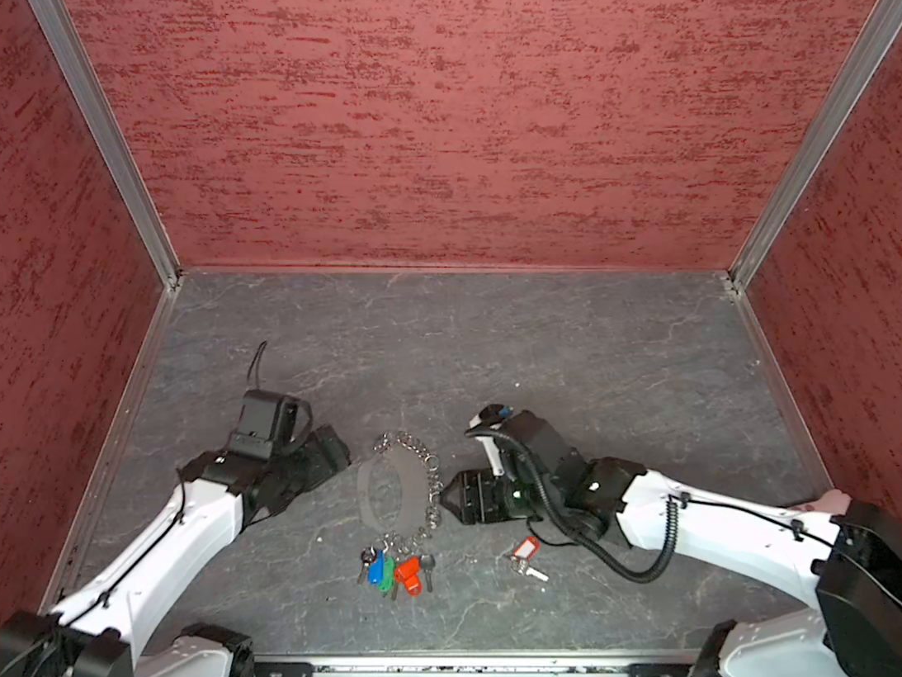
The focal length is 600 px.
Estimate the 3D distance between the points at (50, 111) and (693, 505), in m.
1.00
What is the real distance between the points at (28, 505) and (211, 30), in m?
0.73
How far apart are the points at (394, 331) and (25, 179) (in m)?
0.63
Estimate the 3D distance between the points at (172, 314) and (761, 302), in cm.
118.7
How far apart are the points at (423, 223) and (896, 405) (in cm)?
82.1
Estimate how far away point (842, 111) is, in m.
0.98
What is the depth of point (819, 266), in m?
1.04
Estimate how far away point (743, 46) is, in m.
0.92
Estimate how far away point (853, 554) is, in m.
0.48
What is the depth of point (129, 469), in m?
0.97
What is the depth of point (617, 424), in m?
1.01
